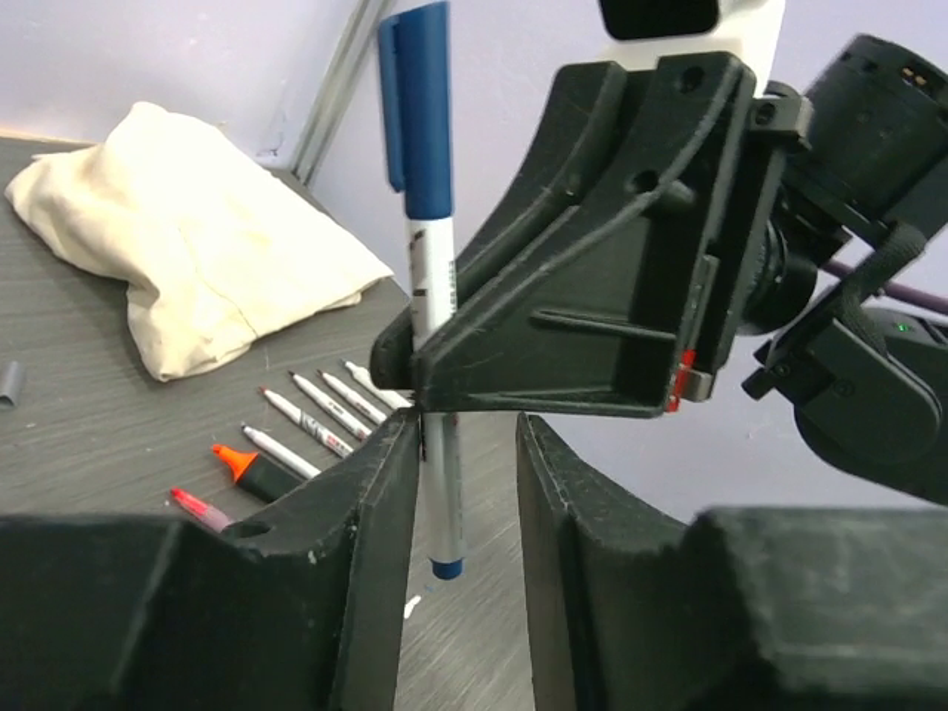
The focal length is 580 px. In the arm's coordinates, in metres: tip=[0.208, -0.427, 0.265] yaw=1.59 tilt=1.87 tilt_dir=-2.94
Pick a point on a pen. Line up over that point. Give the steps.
Pen: at (412, 37)
Going straight down, the gripper lands at: (465, 423)
Error right in the image ≈ -0.053 m
Error up in the image ≈ 0.008 m
Image right, in the arm's axes = (cos(yaw), sin(yaw)) = (cos(1.59), sin(1.59)) = (-0.019, 1.000)
Image up, in the arm's axes = (-sin(yaw), cos(yaw)) = (-1.000, -0.019)
Move = error right × image right + error up × image up = -0.053 × (-0.019, 1.000) + 0.008 × (-1.000, -0.019) = (-0.007, -0.053) m
Goal = tip + move = (0.208, -0.427) + (-0.007, -0.053) = (0.201, -0.480) m
Distance to move = √((-0.007)² + (-0.053)²) = 0.053 m
Already lined up (within 0.02 m)? 0.053 ≥ 0.02, so no
